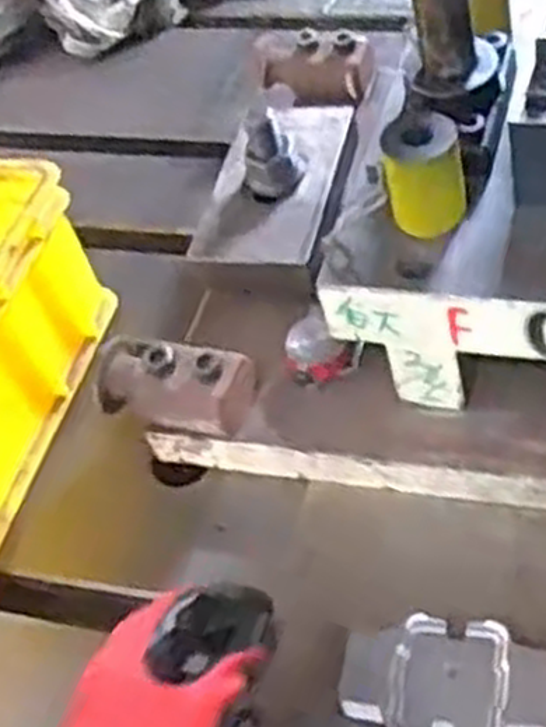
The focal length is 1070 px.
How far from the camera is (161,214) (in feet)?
2.608

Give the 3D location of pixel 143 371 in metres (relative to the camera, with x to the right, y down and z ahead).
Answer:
(-0.076, 0.003, 0.656)

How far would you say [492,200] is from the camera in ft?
1.880

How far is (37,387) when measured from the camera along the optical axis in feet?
2.371

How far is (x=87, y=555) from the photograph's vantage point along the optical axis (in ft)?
2.224

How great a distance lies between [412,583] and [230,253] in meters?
0.237

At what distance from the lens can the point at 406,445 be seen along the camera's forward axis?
0.629 metres

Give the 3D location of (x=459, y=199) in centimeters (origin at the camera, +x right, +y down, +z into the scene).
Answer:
(10.2, -9.0, 56.9)

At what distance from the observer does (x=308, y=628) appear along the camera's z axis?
58.4cm

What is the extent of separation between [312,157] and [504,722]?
0.392m

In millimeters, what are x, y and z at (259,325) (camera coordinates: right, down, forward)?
(-8, -26, 708)

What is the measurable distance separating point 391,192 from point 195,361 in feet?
0.517

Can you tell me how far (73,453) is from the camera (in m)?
0.707

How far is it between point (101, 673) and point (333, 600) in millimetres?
148

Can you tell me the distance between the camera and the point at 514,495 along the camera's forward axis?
586 millimetres

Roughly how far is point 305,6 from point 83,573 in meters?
0.599

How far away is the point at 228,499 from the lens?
2.162 feet
